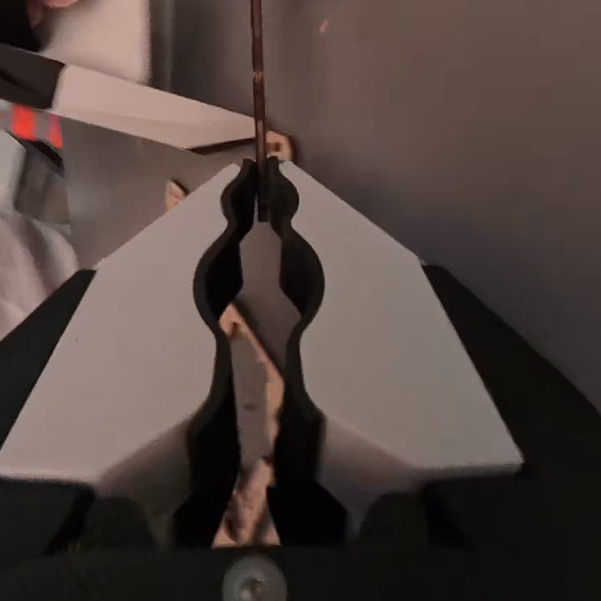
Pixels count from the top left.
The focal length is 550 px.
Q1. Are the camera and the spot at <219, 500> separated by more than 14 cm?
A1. Yes

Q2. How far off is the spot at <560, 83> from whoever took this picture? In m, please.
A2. Roughly 0.102 m

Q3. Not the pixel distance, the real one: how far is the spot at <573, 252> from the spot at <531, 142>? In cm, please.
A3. Roughly 2.3 cm

